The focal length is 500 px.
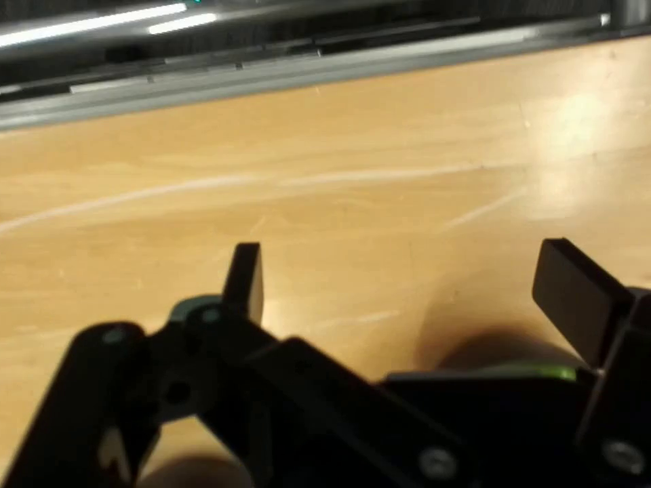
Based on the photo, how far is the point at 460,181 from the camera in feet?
1.174

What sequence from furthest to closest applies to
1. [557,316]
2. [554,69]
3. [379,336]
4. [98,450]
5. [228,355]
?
[379,336] > [554,69] > [557,316] > [228,355] > [98,450]

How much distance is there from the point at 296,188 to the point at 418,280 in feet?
0.400

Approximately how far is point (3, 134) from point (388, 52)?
0.866 ft

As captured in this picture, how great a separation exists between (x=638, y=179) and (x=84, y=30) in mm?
400

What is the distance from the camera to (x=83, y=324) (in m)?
0.399

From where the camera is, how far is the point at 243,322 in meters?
0.111

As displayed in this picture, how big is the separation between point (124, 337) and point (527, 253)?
1.131 feet

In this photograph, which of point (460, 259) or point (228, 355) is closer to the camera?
point (228, 355)

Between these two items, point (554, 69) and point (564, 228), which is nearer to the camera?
point (554, 69)

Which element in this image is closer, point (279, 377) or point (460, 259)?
point (279, 377)

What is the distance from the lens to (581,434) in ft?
0.232

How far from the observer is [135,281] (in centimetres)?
38.4

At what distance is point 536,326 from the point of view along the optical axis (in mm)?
415

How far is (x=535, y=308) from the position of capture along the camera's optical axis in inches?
16.02

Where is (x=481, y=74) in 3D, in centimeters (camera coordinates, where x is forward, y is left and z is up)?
(32.8, -10.3, 11.1)

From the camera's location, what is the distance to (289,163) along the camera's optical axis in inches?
13.70

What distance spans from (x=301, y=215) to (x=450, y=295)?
0.138 meters

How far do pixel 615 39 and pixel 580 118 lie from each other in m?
0.052

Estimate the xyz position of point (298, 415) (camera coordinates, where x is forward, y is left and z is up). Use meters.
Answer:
(0.086, 0.005, -0.030)

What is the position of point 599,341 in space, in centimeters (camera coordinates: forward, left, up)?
(12.9, -7.1, -2.6)

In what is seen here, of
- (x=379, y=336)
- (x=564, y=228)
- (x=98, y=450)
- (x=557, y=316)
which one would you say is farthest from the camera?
(x=379, y=336)

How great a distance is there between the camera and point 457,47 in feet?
1.108
